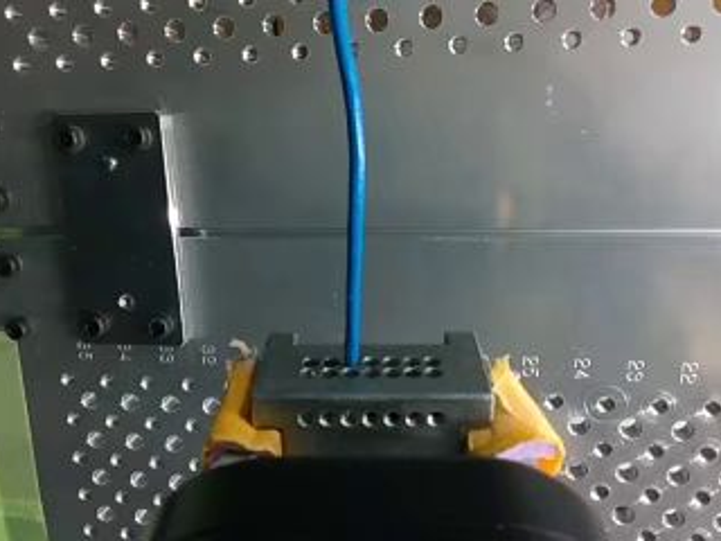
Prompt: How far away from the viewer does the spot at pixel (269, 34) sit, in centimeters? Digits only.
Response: 26.4

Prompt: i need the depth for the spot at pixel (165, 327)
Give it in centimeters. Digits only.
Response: 29.5

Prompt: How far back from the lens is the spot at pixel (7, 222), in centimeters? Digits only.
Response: 30.4

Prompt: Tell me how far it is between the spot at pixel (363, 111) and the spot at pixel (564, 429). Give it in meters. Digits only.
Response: 0.153

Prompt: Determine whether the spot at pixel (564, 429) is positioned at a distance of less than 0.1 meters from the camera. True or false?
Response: false

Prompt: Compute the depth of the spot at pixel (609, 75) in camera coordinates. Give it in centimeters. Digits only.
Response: 24.6

